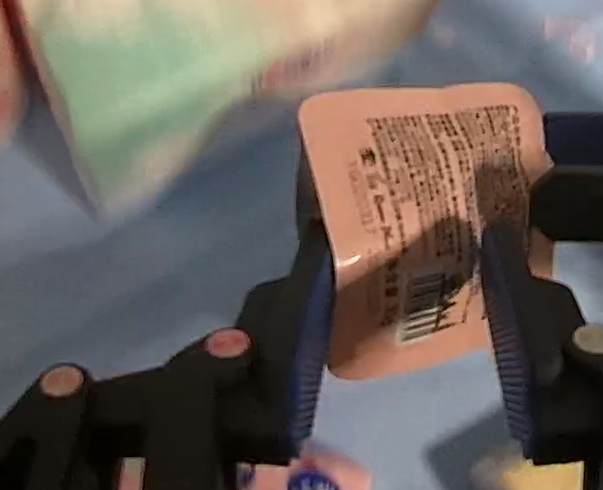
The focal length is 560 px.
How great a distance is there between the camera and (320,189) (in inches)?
4.67

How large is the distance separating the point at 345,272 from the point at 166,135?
59 millimetres

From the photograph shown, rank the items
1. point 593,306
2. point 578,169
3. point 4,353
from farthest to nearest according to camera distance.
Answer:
point 593,306
point 4,353
point 578,169

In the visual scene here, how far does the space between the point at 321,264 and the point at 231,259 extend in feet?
0.217

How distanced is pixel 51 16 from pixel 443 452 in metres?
0.165

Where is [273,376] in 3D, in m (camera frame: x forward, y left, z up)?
(0.084, 0.005, -0.020)

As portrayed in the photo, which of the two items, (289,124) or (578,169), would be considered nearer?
(578,169)

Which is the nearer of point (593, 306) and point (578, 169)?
point (578, 169)

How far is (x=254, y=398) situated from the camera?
0.081 m

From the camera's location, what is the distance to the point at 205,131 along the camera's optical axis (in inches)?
5.96

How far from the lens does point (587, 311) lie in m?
0.184

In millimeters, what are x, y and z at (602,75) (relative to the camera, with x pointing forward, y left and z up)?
(222, -139, 74)

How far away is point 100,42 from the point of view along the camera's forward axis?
4.87 inches

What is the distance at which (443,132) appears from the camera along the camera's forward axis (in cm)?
12.6

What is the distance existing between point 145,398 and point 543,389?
0.193ft

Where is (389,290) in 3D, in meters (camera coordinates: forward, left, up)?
(0.123, -0.019, -0.010)

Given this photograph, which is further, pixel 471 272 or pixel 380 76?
pixel 380 76

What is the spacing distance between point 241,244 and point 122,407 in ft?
0.315

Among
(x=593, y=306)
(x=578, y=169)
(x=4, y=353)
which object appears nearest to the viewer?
(x=578, y=169)

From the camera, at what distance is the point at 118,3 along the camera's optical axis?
0.416ft

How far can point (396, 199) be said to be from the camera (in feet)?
0.396

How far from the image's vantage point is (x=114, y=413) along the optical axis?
0.079 m
